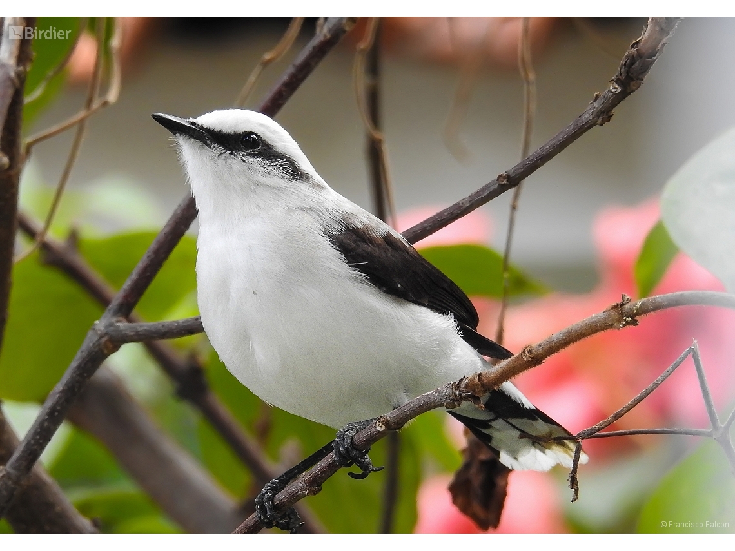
how far away is the branch at (x=553, y=146) from the camera in this shot
A rough figure will do. -> 30 cm
Need the bird at (x=331, y=299)'s length. A rough figure will do. -> 14 cm
Exceeds 9 cm in width: the bird at (x=331, y=299)? (Y/N) -> N
how far away is the thin twig at (x=382, y=212) from the camera in this shot
A rough figure will do. -> 38 cm
